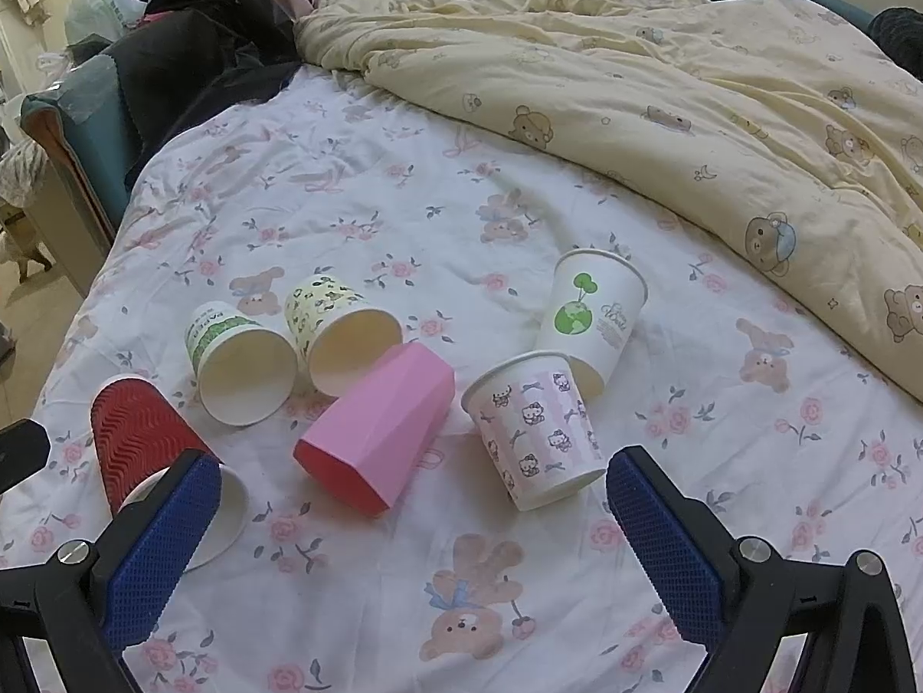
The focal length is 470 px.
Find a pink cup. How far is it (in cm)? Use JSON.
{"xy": [365, 445], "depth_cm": 23.6}
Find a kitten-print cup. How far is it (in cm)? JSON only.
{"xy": [528, 411], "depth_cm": 23.4}
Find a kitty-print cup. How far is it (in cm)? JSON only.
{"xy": [345, 335], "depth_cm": 29.5}
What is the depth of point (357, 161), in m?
0.551
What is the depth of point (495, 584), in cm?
22.3
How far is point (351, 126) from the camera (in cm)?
61.6
